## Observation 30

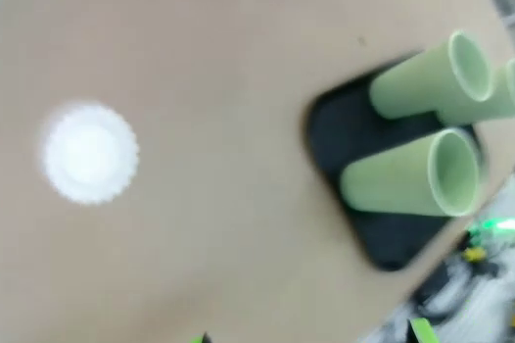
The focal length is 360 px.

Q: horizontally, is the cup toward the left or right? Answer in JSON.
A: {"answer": "right"}
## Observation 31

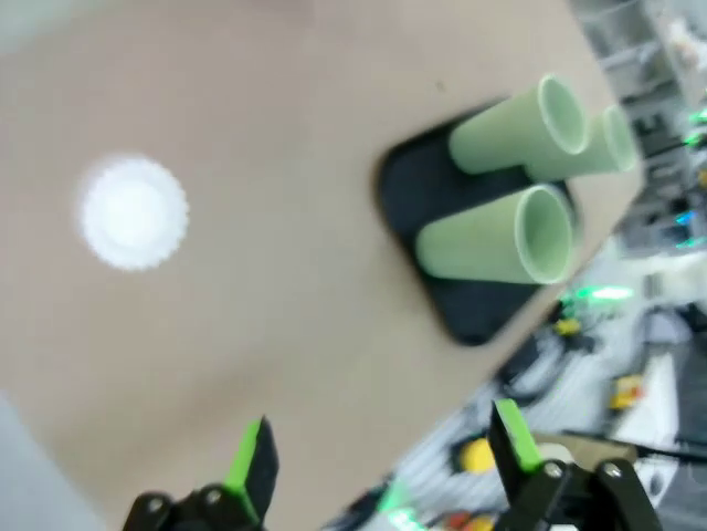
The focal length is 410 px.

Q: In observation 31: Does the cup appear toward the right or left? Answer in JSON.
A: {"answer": "right"}
